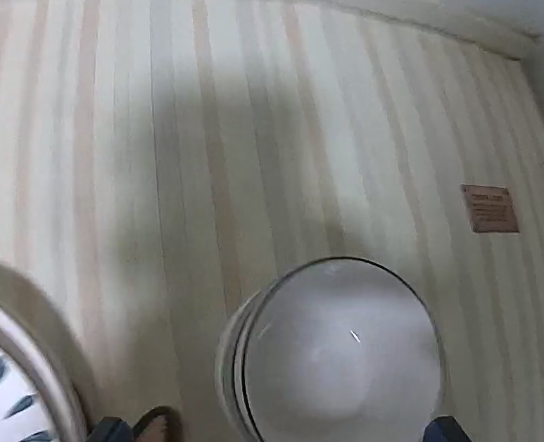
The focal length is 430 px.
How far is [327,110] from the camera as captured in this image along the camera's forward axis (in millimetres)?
363

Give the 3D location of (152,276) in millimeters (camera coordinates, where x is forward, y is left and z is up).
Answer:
(281, 80, -36)

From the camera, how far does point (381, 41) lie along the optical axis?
414mm

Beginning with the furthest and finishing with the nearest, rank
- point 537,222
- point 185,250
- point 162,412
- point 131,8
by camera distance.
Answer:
point 537,222 → point 131,8 → point 185,250 → point 162,412

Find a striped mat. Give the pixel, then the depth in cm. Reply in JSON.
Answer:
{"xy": [273, 121], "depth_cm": 34.3}

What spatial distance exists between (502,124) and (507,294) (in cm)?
20.1

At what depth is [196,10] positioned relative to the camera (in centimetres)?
35.3

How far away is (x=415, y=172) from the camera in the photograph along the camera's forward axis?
37.7 cm

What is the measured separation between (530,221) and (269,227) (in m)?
0.306

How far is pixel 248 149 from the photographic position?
32.9 cm

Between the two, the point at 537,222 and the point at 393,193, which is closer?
the point at 393,193

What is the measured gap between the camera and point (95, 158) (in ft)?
0.953

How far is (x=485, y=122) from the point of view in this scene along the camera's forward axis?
436 millimetres

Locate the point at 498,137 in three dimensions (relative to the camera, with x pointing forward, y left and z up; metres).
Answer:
(0.437, -0.252, 0.104)

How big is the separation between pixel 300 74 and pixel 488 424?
14.17 inches

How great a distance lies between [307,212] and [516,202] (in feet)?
0.832

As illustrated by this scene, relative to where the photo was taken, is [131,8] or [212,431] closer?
[212,431]

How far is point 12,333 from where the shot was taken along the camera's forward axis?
20.4 cm
